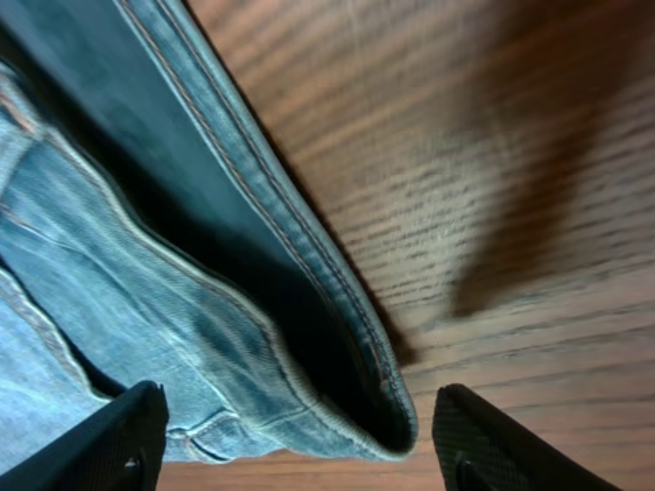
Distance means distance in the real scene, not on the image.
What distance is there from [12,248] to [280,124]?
3.39 inches

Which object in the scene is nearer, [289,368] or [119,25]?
[119,25]

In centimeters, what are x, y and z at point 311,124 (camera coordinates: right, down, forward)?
(-0.3, -2.3, 8.6)

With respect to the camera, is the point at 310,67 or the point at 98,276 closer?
the point at 310,67

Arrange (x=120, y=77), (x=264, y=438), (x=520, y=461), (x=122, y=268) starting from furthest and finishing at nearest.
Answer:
(x=264, y=438)
(x=122, y=268)
(x=120, y=77)
(x=520, y=461)

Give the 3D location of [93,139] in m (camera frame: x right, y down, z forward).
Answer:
(-0.051, -0.023, 0.093)

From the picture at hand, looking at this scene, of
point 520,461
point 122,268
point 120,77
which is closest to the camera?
point 520,461

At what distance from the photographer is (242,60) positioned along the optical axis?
0.08 m

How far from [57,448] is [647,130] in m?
0.10

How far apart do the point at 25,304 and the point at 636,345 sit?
0.532 ft

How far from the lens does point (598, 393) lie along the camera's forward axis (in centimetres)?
11.0

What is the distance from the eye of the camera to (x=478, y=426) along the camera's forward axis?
0.246 feet

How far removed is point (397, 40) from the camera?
2.87 inches

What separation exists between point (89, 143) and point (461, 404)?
0.09 meters

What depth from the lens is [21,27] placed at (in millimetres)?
84

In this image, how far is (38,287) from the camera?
4.88 inches

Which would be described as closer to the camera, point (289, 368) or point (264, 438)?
point (289, 368)

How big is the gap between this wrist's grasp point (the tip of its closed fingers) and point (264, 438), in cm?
5.0

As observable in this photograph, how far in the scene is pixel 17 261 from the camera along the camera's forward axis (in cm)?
11.9

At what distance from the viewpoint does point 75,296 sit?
0.402 feet

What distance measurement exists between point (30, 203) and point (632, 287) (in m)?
0.13

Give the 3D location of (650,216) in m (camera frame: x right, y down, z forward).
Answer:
(0.056, -0.005, 0.081)

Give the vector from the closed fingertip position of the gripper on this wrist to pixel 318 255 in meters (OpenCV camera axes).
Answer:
(0.004, -0.032, 0.006)

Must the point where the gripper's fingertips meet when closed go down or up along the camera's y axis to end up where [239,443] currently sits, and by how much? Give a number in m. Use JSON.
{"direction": "down", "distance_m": 0.031}

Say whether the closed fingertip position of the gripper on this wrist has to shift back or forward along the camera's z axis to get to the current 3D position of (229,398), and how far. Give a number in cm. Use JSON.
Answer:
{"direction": "forward", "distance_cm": 3.3}

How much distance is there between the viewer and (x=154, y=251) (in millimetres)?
103
